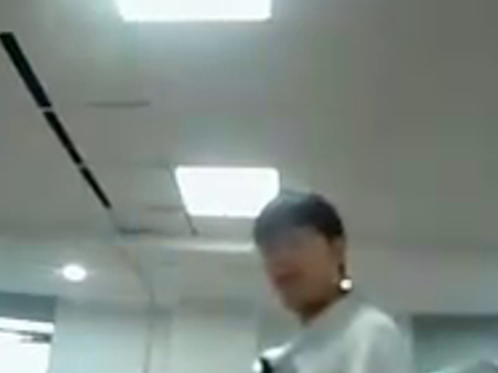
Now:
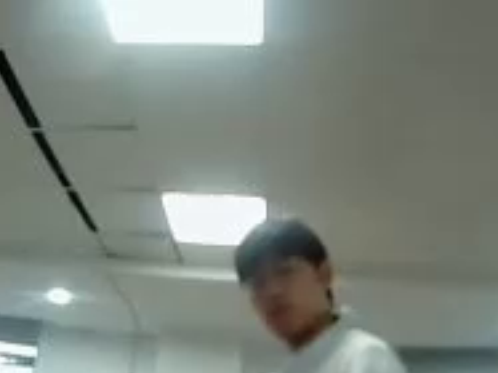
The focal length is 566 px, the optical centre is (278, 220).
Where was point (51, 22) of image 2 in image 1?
[58, 8]
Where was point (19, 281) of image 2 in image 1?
[34, 258]
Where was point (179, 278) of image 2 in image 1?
[194, 251]
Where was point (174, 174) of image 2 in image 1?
[187, 148]
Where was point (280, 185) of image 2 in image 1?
[294, 159]
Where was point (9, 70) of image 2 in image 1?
[18, 51]
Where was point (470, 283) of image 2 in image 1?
[482, 251]
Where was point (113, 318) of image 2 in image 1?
[128, 292]
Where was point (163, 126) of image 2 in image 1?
[174, 101]
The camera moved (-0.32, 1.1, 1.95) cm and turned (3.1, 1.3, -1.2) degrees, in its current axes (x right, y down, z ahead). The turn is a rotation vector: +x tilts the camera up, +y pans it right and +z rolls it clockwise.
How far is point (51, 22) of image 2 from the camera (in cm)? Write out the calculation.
Match in image 1: (58, 8)
Lens distortion: too large to triangulate
Depth ≈ 201.3 cm
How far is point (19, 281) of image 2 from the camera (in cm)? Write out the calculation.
Match in image 1: (34, 258)
Lens distortion: too large to triangulate
Depth ≈ 428.1 cm
